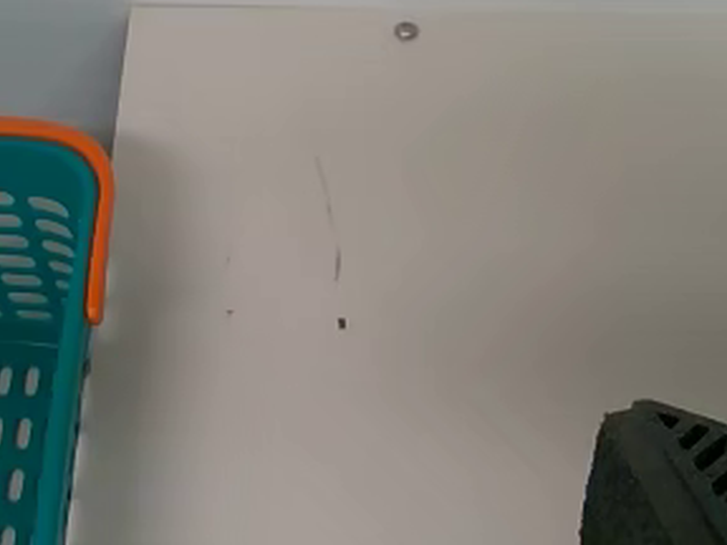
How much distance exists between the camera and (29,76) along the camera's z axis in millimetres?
670

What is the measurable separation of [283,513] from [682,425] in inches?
14.35

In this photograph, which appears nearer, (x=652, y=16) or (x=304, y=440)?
(x=304, y=440)

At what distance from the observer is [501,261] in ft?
1.76

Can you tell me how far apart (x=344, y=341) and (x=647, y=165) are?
21.0cm

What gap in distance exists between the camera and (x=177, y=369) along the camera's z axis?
49.0 centimetres

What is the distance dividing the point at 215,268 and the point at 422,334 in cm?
11.5

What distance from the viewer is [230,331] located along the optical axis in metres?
0.50

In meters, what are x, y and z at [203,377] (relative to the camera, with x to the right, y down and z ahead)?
(-0.081, 0.053, 0.489)

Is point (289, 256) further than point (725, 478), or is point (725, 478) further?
point (289, 256)

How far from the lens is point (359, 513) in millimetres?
455

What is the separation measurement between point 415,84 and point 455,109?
0.097 ft

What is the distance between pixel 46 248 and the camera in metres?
0.57

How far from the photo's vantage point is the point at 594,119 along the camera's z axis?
23.35 inches

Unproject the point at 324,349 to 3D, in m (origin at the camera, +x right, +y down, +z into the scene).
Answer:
(-0.020, 0.040, 0.501)

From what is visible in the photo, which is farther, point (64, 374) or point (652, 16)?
point (652, 16)

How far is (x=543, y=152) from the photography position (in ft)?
1.90

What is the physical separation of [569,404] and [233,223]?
20.2 centimetres

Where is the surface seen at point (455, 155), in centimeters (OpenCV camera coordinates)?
(5.2, -6.6, 57.4)

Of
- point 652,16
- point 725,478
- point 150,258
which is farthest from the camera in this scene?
point 652,16

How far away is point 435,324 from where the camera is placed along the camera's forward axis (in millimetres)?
513

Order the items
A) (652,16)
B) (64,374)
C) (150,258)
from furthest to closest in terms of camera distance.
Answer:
(652,16) → (150,258) → (64,374)

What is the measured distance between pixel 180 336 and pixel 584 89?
0.938 ft
